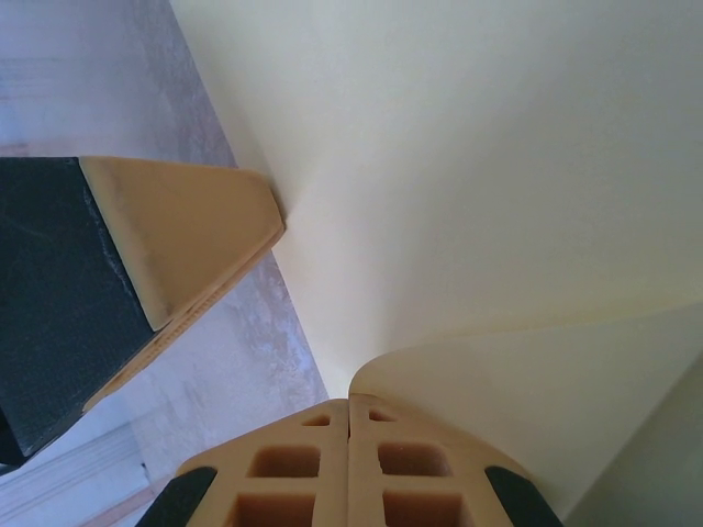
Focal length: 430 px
depth check: the spot at 466,391 vs the spot at 151,426, which is farther
spot at 151,426

Depth of the spot at 481,291 from the viewer in cm?
6.8

Find the distance between the spot at 391,271 and the camera. I need it in cm.
8.3

